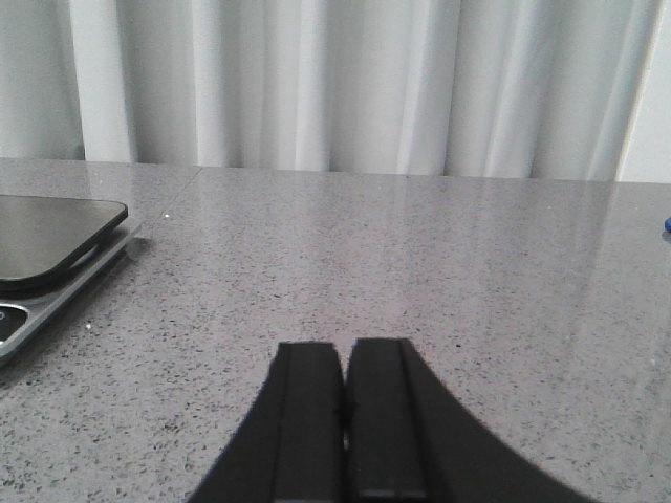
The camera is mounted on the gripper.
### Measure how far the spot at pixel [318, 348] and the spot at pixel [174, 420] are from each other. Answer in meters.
0.172 m

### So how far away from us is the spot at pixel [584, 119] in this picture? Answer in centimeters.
71.0 cm

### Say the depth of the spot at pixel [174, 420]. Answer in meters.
0.245 m

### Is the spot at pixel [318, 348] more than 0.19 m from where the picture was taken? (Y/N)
N

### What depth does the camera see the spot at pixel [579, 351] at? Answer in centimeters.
31.7 cm

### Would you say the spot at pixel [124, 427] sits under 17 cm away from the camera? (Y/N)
N

